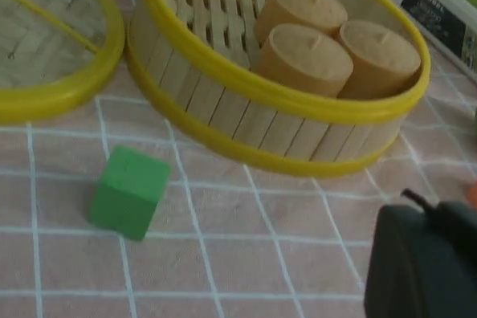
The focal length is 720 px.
If a gripper can open just wide enough to grasp the green cube at (x=134, y=177), can it open wide enough to grasp the basket at (x=287, y=131)?
=> No
Answer true or false: the green cube at (x=134, y=177) would be the shorter one if set beside the basket at (x=287, y=131).
=> True
